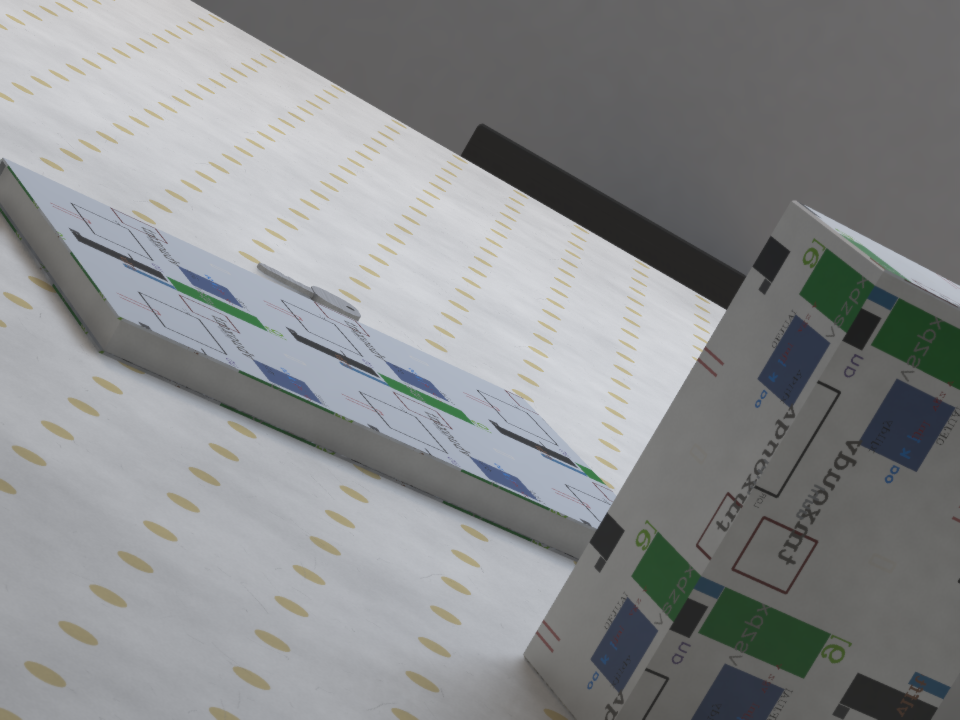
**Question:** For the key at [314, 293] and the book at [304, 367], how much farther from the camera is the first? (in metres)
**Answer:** 0.203

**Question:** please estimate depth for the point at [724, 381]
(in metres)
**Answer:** 1.012

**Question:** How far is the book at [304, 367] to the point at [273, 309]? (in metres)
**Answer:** 0.070

